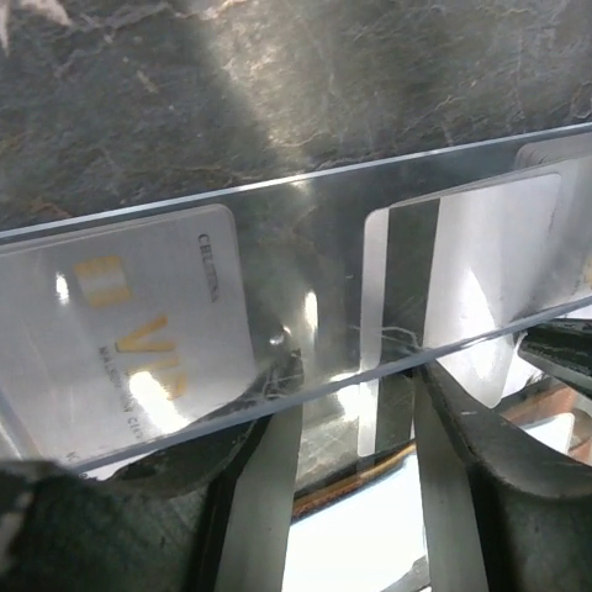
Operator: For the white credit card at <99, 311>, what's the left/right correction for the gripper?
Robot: left: 2.1 inches
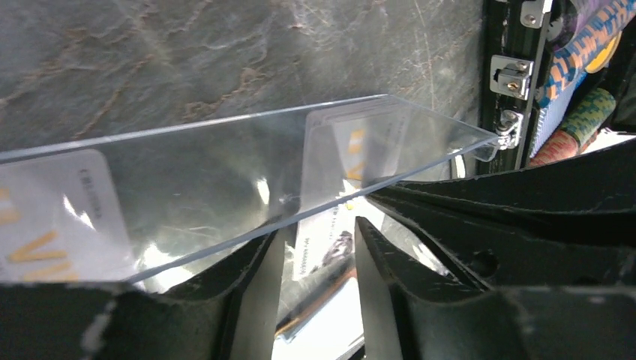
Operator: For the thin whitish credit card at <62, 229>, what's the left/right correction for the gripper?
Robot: left: 3.1 inches
